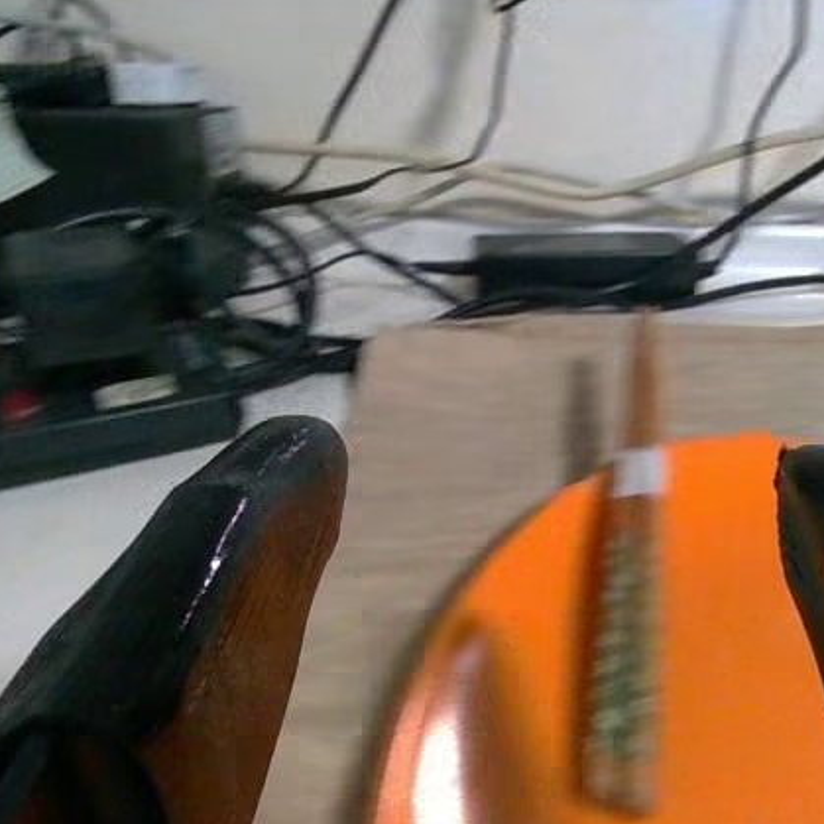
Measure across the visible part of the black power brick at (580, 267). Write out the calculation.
Physical size ≈ 15.0 cm
Edge pixels: (469, 267), (712, 267)
Apparent size = 712 - 469 = 243 px
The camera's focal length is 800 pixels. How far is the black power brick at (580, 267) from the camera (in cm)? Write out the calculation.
Distance = focal length · physical size / apparent size = 800 · 15.0 / 243 = 49.4 cm
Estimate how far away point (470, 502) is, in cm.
25.9
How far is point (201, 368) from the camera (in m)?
0.325
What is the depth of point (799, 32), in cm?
47.4
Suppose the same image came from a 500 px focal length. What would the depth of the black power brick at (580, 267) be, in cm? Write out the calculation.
Distance = focal length · physical size / apparent size = 500 · 15.0 / 243 = 30.9 cm
